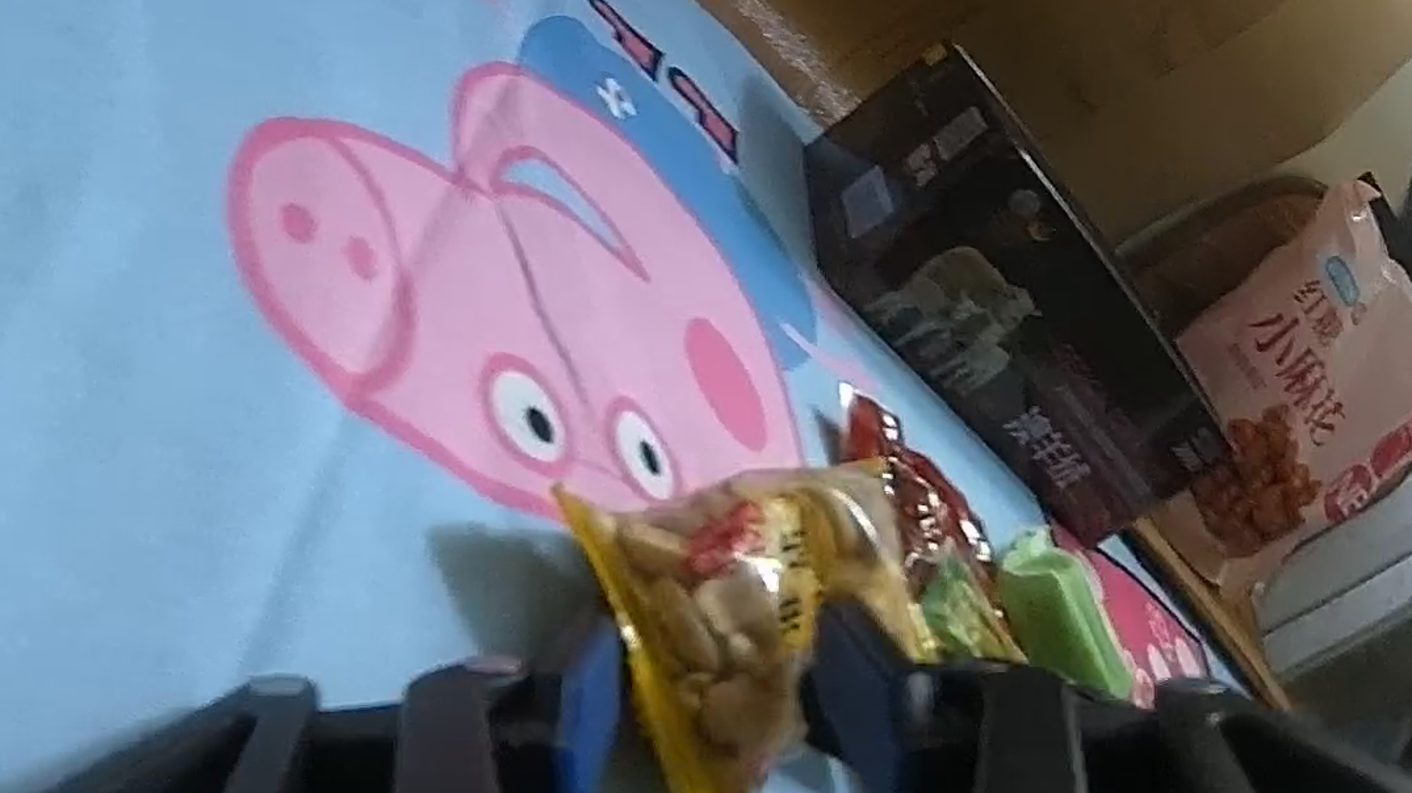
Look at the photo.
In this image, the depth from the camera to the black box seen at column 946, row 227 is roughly 0.33 m.
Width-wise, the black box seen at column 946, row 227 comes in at 0.09 m.
